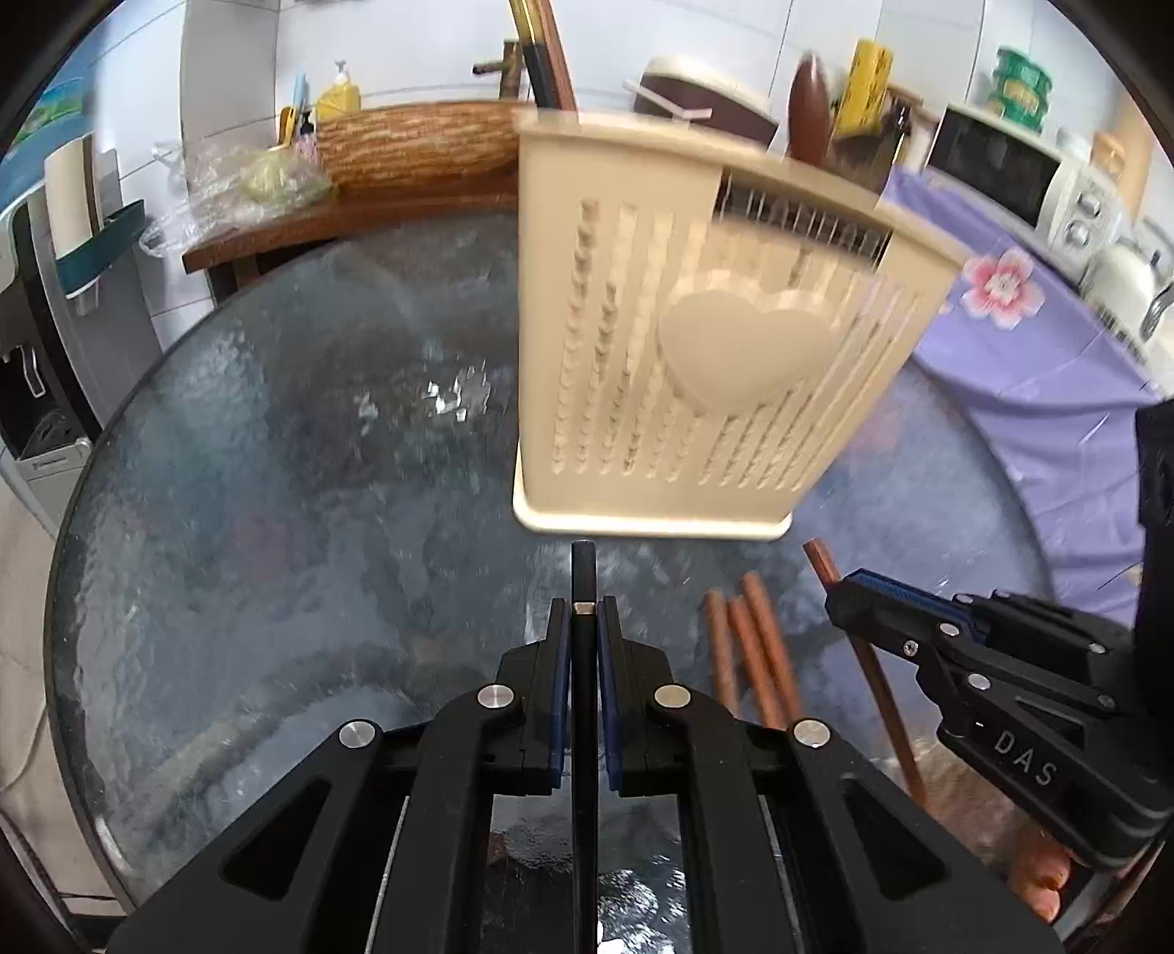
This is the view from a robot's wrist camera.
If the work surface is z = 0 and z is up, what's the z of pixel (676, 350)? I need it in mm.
96 millimetres
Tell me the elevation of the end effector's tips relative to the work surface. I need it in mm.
41 millimetres
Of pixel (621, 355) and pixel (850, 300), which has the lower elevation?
pixel (621, 355)
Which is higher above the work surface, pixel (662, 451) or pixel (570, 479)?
pixel (662, 451)
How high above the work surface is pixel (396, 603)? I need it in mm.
0 millimetres
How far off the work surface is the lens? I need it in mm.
163 millimetres
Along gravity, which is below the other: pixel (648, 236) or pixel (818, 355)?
pixel (818, 355)
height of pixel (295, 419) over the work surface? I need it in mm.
0 millimetres
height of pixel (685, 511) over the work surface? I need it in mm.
16 millimetres
